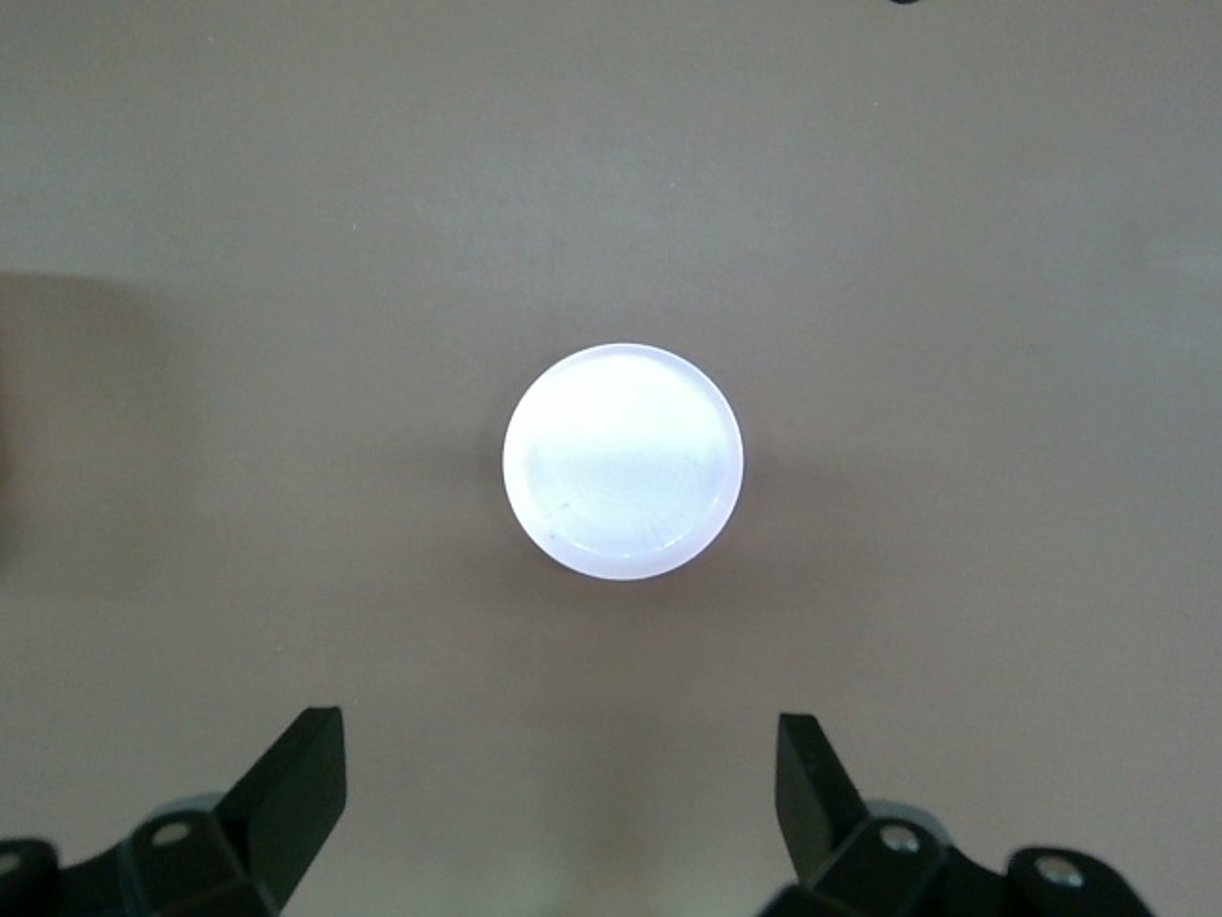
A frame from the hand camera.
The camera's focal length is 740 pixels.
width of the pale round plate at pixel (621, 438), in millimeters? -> It measures about 184 mm.
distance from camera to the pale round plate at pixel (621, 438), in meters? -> Depth: 0.584 m.
